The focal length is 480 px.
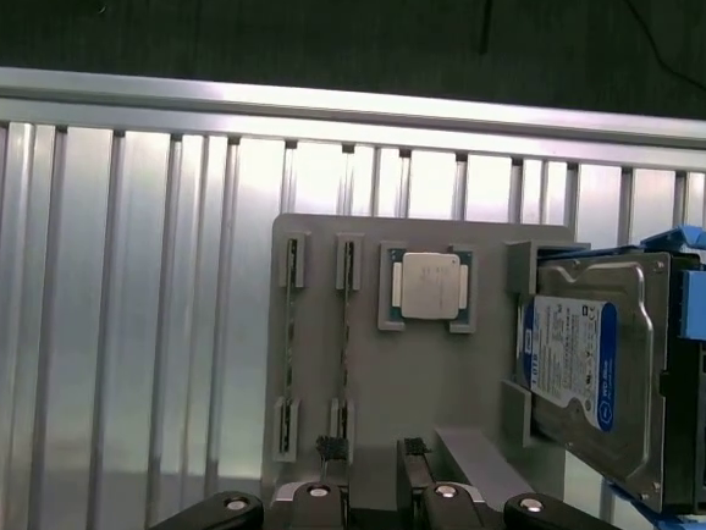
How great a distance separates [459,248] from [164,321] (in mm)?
206

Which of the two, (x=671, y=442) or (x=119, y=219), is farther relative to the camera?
(x=119, y=219)

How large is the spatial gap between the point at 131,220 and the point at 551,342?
11.05 inches

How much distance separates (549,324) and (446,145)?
0.141 m

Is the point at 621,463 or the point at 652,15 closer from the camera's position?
the point at 621,463

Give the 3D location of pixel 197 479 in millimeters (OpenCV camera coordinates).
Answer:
(-107, 147, 324)

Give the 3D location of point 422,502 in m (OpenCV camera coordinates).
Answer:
(0.015, 0.053, 0.106)

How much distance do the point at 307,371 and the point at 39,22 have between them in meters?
1.282

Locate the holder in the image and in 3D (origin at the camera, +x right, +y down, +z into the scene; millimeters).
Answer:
(363,391), at (7, 85, 322)

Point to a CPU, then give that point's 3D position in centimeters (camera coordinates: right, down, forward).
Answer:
(430, 286), at (5.0, 1.4, 31.3)

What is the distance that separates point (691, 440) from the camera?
0.594 feet

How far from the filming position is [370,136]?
33.7cm

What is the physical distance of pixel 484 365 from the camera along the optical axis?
0.326m

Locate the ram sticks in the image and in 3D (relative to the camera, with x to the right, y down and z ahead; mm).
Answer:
[291,354], at (-41, 60, 319)

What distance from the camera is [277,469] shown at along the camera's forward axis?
320 millimetres

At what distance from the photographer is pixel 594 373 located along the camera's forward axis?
22.6 centimetres

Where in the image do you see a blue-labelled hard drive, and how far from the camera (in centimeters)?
(595,365), 22.7 centimeters

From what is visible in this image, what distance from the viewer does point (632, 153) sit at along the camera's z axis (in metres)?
0.343

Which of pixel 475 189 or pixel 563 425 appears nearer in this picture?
pixel 563 425

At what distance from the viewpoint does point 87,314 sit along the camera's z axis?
0.325m

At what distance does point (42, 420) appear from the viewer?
1.058 feet
